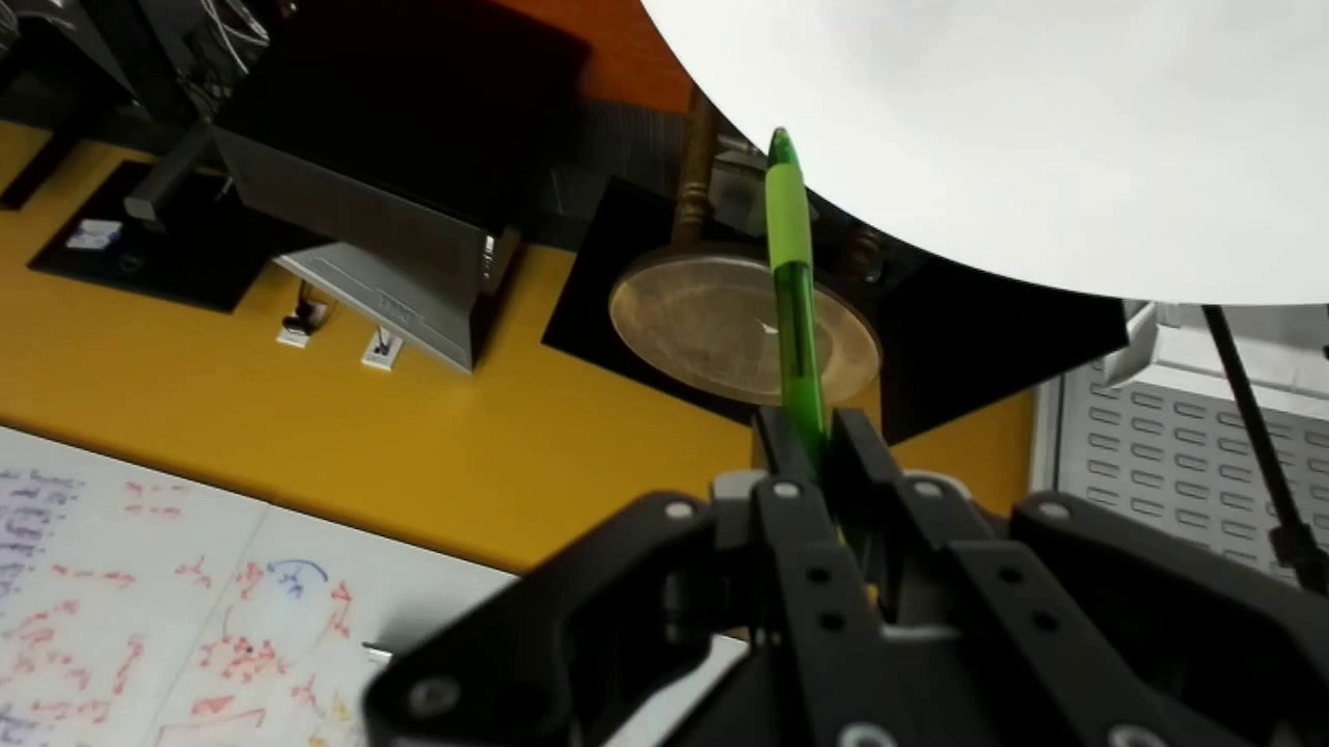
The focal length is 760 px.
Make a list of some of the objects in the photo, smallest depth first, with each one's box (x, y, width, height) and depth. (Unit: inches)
gray perforated metal panel: [1056, 363, 273, 218], 56.2 in
whiteboard: [0, 428, 744, 319], 57.2 in

